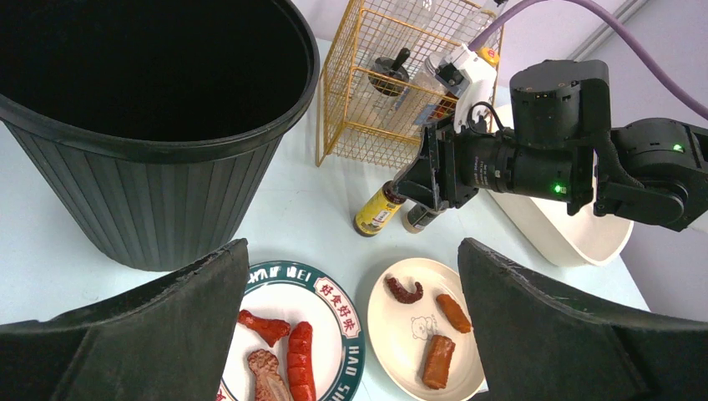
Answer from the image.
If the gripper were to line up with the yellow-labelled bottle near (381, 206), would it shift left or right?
Right!
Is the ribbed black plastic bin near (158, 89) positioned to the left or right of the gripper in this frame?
I'd say left.
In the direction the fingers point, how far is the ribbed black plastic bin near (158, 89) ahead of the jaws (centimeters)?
About 27.7 cm, forward only.
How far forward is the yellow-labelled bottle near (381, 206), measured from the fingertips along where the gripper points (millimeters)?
That'd be 232 mm.
